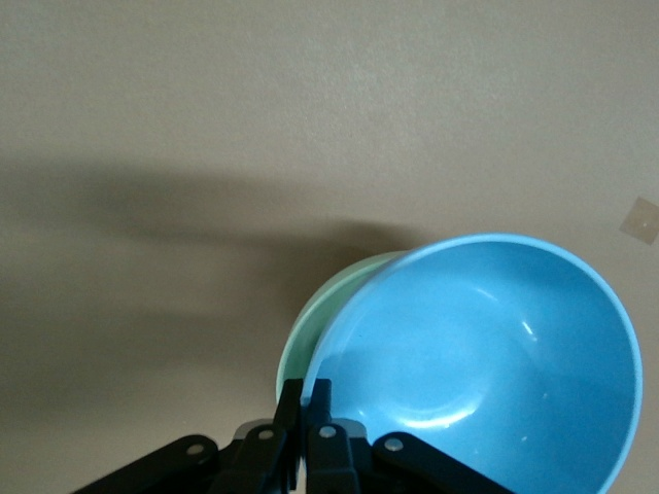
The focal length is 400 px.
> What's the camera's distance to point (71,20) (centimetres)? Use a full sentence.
From where the picture was taken, point (71,20) is about 18.2 cm away.
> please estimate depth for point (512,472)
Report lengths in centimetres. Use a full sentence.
From where the picture was taken, point (512,472) is about 16.6 cm away.
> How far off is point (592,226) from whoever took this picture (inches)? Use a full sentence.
The z-distance from the camera to point (592,226) is 10.0 in.
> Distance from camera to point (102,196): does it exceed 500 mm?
no
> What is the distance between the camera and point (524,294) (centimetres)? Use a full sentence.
The estimated depth of point (524,294) from the camera is 16.2 cm.
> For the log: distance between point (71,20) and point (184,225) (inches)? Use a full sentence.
Point (71,20) and point (184,225) sit about 4.2 in from each other.
